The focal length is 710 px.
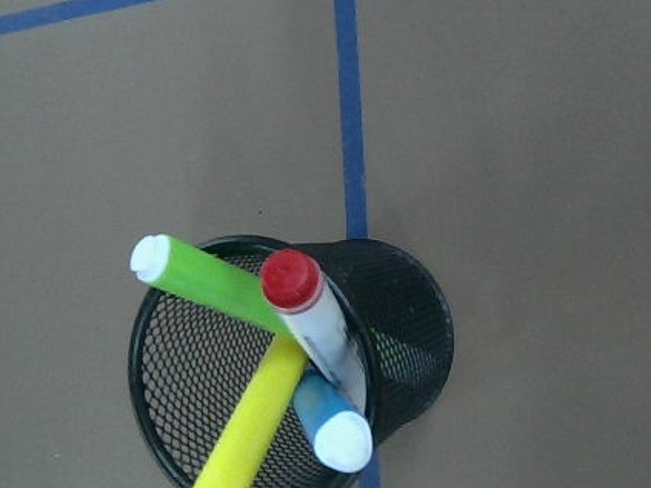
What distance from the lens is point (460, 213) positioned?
0.955 feet

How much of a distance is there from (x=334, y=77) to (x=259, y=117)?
0.041 meters

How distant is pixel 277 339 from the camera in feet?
0.847

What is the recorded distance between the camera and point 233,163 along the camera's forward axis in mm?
337

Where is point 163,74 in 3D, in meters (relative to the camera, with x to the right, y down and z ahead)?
(-0.079, -0.083, 0.352)

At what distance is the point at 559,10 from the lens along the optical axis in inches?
10.67

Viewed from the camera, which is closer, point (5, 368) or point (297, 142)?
point (297, 142)

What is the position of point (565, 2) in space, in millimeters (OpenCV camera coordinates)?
(93, -94, 270)

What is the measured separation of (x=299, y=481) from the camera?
249 mm

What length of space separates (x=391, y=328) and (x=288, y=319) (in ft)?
0.213

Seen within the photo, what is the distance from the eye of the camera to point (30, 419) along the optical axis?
398 mm

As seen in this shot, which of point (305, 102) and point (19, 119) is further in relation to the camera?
point (19, 119)

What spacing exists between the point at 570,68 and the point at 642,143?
0.131 ft

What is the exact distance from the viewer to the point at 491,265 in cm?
28.7

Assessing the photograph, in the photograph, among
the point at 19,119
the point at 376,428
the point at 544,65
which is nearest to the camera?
the point at 376,428

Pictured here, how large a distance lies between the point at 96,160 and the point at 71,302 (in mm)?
76

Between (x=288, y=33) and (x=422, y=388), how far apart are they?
168 millimetres

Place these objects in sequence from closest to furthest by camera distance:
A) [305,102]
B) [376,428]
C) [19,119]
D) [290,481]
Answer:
[376,428] → [290,481] → [305,102] → [19,119]

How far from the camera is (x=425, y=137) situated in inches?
11.66

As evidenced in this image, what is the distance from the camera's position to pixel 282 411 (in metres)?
0.238

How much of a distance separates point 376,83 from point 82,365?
8.43 inches

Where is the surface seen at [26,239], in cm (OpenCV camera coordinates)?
(-16.2, -0.3, 39.4)

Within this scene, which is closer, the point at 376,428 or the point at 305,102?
the point at 376,428
